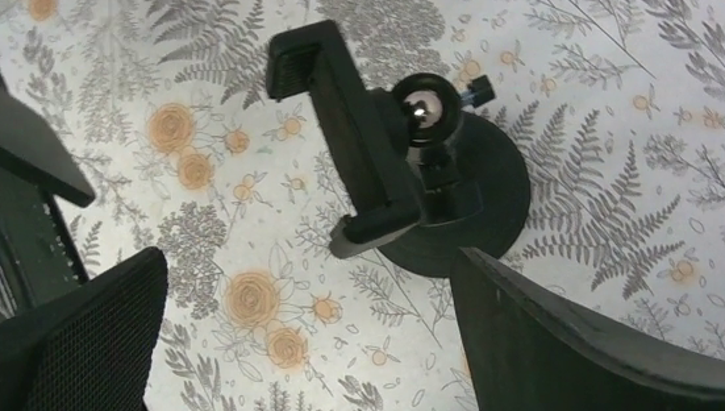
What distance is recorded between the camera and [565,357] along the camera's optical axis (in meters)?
0.086

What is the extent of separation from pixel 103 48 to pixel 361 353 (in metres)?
0.319

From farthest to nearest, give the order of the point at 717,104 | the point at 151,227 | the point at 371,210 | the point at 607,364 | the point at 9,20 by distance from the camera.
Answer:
the point at 9,20 → the point at 151,227 → the point at 717,104 → the point at 371,210 → the point at 607,364

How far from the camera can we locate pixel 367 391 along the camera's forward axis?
0.383m

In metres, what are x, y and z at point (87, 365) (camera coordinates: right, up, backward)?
(-0.047, -0.027, -0.094)

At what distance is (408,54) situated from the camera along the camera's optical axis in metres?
0.407

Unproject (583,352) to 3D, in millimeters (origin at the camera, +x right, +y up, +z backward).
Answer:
(31, -20, -83)

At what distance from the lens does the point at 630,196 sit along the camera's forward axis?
1.221ft

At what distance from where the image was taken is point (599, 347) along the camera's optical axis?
0.085m

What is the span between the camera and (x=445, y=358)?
0.378 m

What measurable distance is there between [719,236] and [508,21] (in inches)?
7.43

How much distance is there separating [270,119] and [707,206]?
0.291 meters

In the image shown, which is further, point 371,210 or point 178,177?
point 178,177

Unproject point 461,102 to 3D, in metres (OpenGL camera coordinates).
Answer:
(0.033, 0.035, -0.197)

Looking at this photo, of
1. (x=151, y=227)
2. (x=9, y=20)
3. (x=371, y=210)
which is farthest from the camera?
(x=9, y=20)

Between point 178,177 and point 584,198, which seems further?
point 178,177

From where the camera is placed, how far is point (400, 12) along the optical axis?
1.350 ft

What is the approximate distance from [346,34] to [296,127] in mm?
77

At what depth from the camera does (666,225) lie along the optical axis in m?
0.367

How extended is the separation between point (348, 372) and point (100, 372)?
0.988 ft

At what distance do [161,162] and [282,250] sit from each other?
12.0 centimetres

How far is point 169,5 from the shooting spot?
44.4 centimetres

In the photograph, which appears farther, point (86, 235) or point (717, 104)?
point (86, 235)
